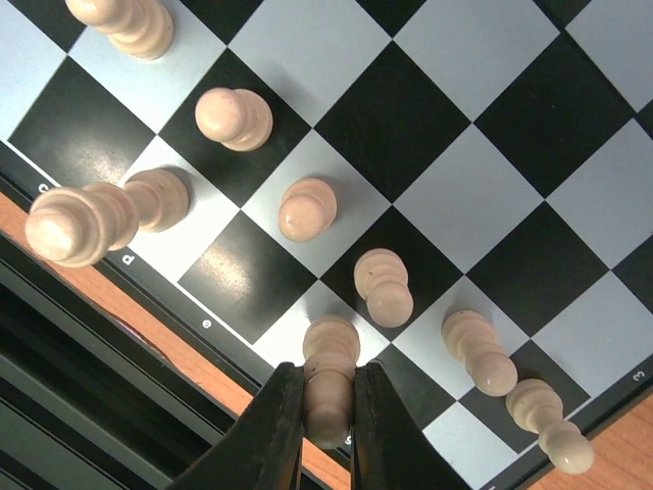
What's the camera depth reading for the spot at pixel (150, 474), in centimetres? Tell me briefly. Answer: About 16.5 cm.
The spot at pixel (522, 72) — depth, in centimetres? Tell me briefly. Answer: It's roughly 10.8 cm from the lens.
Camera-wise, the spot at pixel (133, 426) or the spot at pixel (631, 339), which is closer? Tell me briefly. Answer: Looks like the spot at pixel (631, 339).
